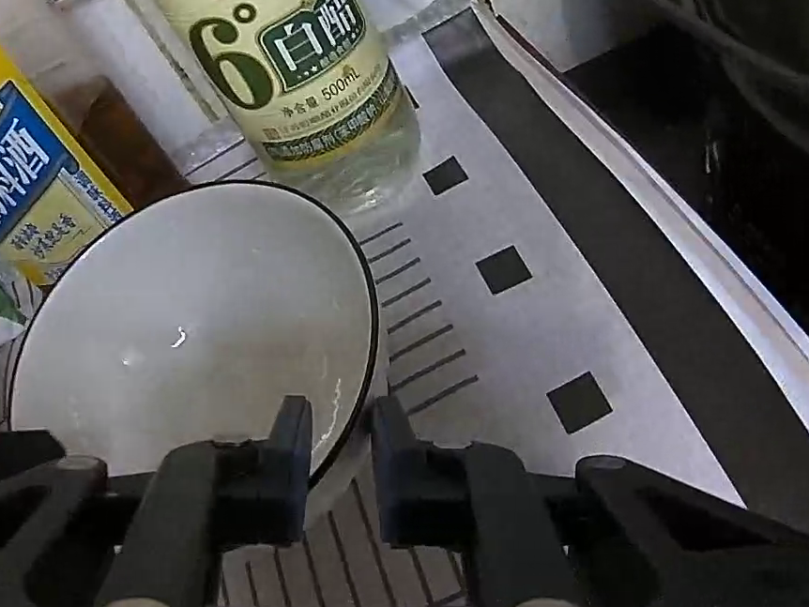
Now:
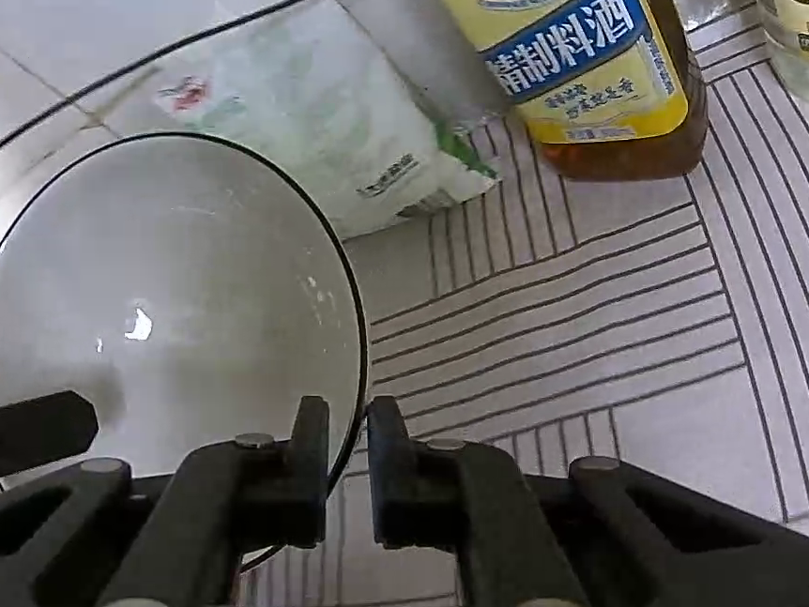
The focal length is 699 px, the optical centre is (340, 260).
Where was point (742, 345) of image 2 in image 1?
hidden
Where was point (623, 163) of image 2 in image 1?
hidden
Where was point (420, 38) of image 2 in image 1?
out of view
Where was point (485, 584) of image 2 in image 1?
on the gripper
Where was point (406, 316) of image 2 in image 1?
out of view
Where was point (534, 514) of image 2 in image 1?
on the gripper
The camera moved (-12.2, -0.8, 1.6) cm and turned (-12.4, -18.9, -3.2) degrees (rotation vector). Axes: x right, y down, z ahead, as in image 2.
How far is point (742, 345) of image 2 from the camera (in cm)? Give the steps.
Same point in image 1: hidden, so can't triangulate
Depth by eye ≈ 22.9 cm
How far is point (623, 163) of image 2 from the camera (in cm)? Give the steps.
Same point in image 1: hidden, so can't triangulate
Depth by eye ≈ 28.4 cm
